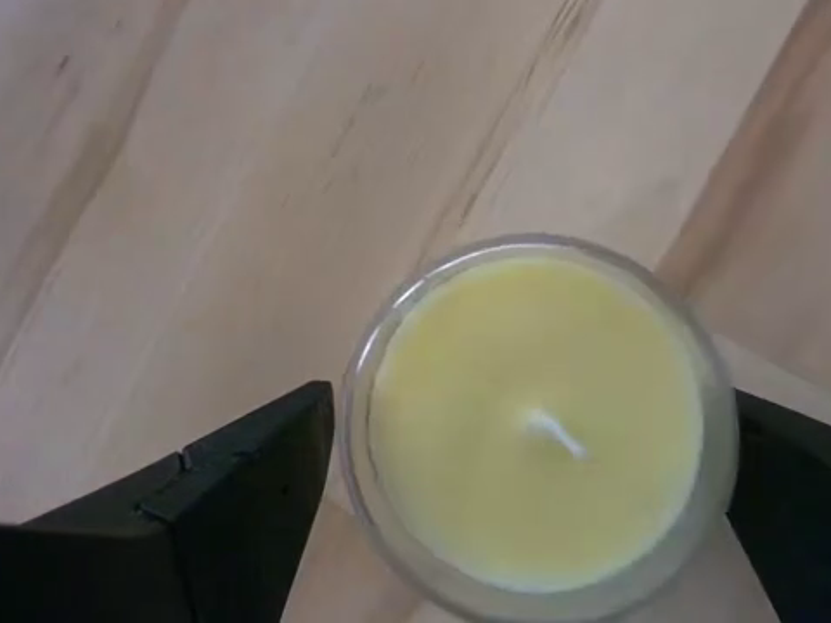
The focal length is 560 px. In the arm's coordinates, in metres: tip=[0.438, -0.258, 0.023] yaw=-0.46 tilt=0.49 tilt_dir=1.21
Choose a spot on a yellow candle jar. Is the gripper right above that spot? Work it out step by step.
Yellow candle jar: at (537, 440)
Going straight down, the gripper lands at: (514, 413)
Offset right in the picture ~ 0.002 m
Offset up in the picture ~ -0.002 m
Picture right, in the arm's axes = (cos(yaw), sin(yaw)) = (cos(-0.46), sin(-0.46)) = (0.896, -0.444)
Picture up, in the arm's axes = (-sin(yaw), cos(yaw)) = (0.444, 0.896)
Move = offset right * picture right + offset up * picture up = 0.002 * (0.896, -0.444) + (-0.002) * (0.444, 0.896) = (0.001, -0.003) m
New position = tip + move = (0.438, -0.258) + (0.001, -0.003) = (0.439, -0.261) m
Length of the move = sqrt(0.001**2 + (-0.003)**2) = 0.003 m
Lined up (within 0.02 m)? 0.003 < 0.02, so yes
